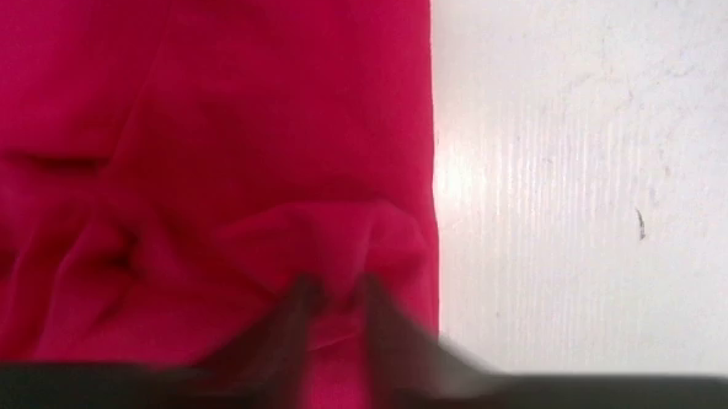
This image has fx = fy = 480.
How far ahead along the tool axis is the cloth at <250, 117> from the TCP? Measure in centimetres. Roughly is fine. 5 centimetres or so.
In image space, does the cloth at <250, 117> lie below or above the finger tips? In the photo, the cloth at <250, 117> is above the finger tips.
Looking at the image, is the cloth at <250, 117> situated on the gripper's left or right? Looks like left.
